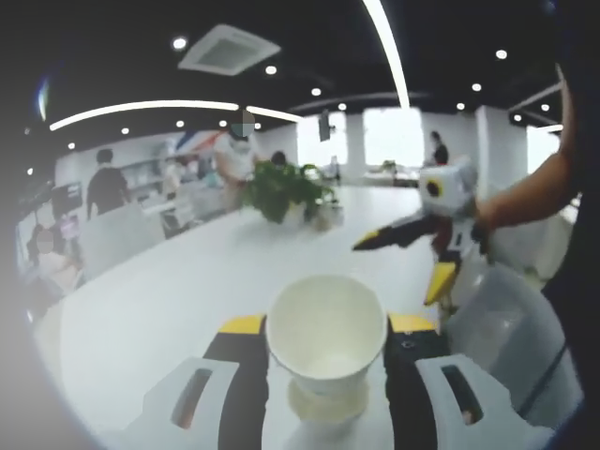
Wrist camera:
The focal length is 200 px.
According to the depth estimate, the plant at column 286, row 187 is 28.4 inches from the camera.
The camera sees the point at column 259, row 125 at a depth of 233.0 inches.
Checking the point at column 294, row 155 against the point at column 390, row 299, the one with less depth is the point at column 390, row 299.
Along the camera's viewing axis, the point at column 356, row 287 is 4.9 inches out.
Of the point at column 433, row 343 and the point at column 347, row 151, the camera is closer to the point at column 433, row 343.
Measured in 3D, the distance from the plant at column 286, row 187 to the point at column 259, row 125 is 257.4 inches.
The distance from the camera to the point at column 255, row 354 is 2.7 inches.
